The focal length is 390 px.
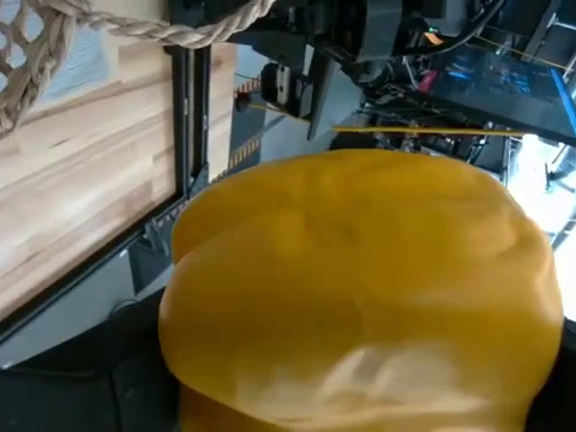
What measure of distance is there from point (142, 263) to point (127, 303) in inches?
10.68

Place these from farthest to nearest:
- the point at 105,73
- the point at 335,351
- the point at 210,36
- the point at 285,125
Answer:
the point at 285,125 > the point at 105,73 > the point at 210,36 > the point at 335,351

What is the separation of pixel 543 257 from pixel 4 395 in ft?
0.26

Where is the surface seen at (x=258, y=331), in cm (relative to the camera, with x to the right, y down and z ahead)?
(-0.5, 1.9, 6.2)

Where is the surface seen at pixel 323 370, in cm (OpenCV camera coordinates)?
(0.6, 2.4, 6.1)

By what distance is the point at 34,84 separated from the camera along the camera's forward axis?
232mm

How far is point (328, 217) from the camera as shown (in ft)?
0.23

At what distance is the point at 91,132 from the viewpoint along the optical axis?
0.52 metres

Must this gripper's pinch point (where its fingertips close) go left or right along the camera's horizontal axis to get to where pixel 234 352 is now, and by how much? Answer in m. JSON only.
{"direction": "left", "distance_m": 0.021}

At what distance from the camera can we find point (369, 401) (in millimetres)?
63

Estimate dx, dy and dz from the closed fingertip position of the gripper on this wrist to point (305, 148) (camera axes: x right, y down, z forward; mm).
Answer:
(191, -796, 4357)

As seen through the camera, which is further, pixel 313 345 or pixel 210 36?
pixel 210 36

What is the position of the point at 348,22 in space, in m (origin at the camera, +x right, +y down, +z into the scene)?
(0.048, -0.152, 0.304)

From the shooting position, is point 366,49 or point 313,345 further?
point 366,49

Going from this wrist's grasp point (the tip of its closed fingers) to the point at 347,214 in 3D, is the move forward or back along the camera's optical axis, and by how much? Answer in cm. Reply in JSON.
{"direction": "back", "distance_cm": 3.7}

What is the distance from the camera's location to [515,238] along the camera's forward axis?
0.227 ft

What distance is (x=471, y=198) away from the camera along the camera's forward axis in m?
0.07

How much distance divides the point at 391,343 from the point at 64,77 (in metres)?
0.50

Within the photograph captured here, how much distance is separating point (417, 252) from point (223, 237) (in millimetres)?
34

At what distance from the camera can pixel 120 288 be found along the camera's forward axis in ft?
7.38

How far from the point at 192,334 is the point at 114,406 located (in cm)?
1.6

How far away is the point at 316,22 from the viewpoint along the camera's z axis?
310 mm

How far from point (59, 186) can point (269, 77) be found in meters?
0.32

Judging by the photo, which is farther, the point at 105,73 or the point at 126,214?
the point at 126,214

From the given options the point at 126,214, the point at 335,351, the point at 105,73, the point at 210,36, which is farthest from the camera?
the point at 126,214

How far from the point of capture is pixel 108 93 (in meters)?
0.51

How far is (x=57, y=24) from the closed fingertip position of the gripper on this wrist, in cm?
23.1
